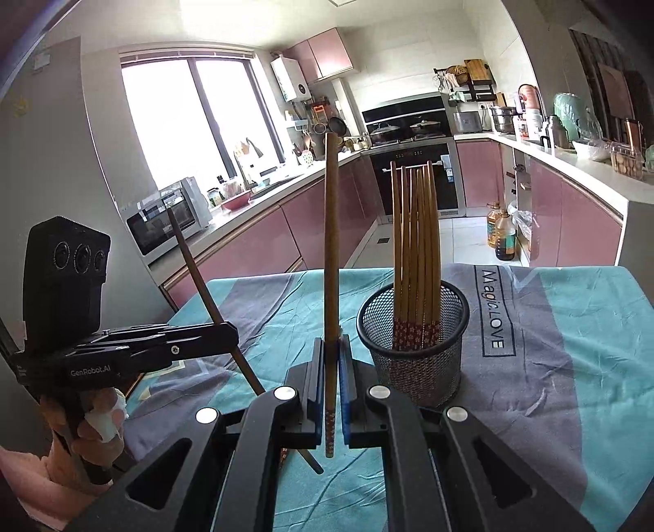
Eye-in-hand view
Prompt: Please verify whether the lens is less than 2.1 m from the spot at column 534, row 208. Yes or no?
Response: Yes.

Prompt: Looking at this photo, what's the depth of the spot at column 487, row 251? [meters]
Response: 1.50 m.

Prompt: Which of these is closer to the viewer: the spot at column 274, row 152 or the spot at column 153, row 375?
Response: The spot at column 153, row 375.

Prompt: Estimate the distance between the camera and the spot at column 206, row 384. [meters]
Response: 0.30 m.

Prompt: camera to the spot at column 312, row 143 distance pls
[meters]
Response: 2.19 m.

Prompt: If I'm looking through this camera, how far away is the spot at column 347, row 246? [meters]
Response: 1.82 m.

